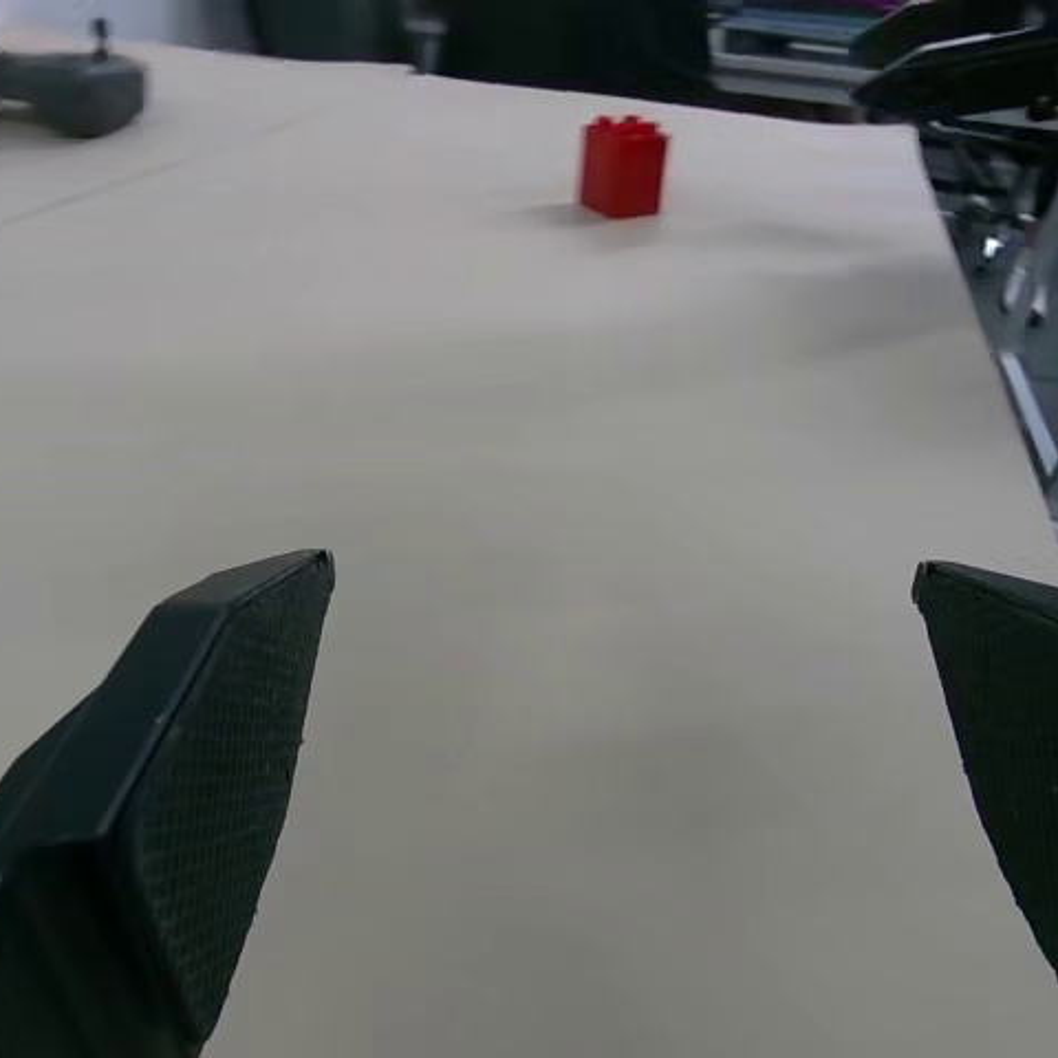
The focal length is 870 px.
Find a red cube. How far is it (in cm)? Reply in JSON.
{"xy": [624, 164], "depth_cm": 41.6}
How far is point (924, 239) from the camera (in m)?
0.433
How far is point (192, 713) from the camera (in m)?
0.065
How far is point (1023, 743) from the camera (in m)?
0.078
